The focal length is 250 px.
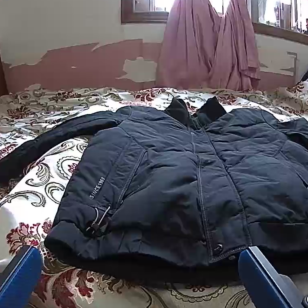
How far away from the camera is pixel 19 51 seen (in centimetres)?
145.2

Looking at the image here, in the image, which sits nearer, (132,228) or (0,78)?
(132,228)

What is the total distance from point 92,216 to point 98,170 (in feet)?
0.252

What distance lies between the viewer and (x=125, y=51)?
59.74 inches

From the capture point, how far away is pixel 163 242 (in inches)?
7.69

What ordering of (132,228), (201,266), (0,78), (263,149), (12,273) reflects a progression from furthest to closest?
(0,78) > (263,149) > (132,228) > (201,266) > (12,273)

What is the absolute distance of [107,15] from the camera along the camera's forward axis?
142.2 centimetres

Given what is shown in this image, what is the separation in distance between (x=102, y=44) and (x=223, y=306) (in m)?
1.611

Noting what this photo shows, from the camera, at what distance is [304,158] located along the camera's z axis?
1.042 ft

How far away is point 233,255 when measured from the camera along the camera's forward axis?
17.3 cm

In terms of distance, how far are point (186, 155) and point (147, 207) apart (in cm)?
14.0

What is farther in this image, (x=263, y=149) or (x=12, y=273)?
(x=263, y=149)

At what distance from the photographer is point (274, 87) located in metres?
1.597

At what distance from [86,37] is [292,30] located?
143.9cm

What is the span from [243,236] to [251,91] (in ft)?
4.739

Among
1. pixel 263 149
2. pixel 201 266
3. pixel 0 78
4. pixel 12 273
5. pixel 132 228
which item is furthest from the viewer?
pixel 0 78

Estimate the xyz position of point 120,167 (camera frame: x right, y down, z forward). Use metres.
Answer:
(-0.040, 0.016, 0.295)

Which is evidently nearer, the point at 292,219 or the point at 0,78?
the point at 292,219

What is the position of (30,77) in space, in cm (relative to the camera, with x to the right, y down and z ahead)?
(-85.0, -55.8, 153.5)

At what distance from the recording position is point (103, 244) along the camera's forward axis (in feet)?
0.640

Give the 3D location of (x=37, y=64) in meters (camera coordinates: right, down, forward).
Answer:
(-0.788, -0.638, 1.506)

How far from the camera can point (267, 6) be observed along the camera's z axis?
1433 millimetres
